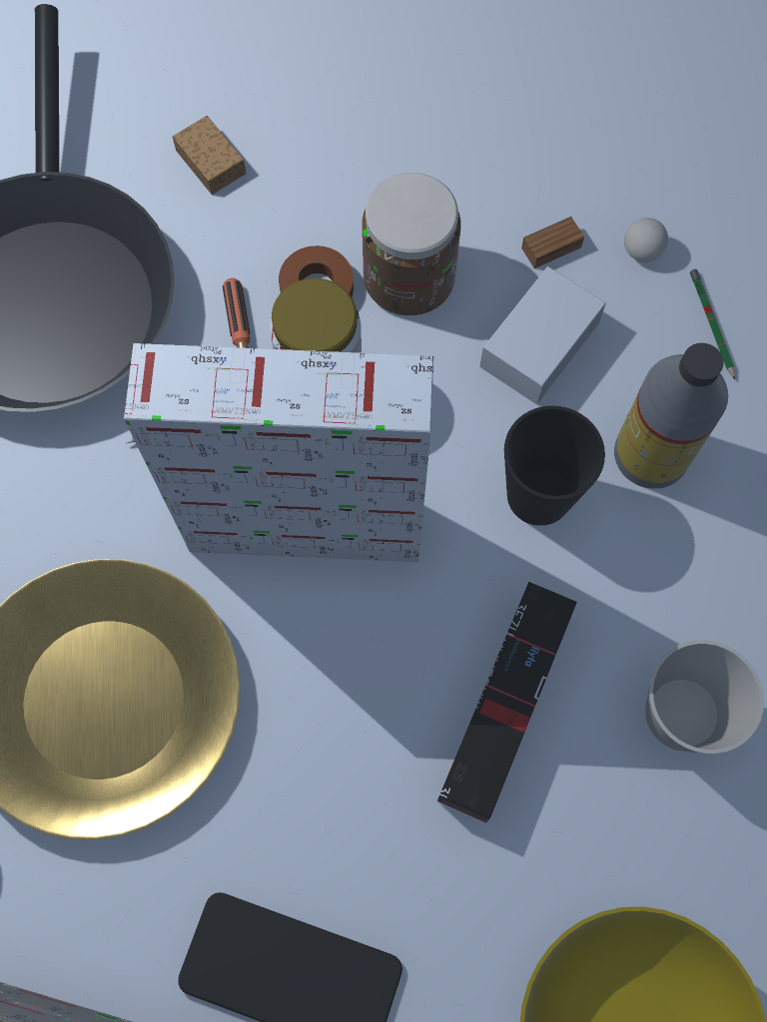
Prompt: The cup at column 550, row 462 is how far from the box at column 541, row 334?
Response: 11.3 centimetres

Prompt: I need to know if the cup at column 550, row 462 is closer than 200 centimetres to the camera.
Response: yes

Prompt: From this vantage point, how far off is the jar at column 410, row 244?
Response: 102.5 centimetres

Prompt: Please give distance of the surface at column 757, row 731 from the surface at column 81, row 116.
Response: 84.7 centimetres

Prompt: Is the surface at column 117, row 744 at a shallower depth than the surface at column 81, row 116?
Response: yes

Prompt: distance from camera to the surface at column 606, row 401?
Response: 110.0 centimetres

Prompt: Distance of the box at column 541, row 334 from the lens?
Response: 107.7 centimetres

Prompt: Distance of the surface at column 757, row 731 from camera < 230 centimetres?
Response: yes

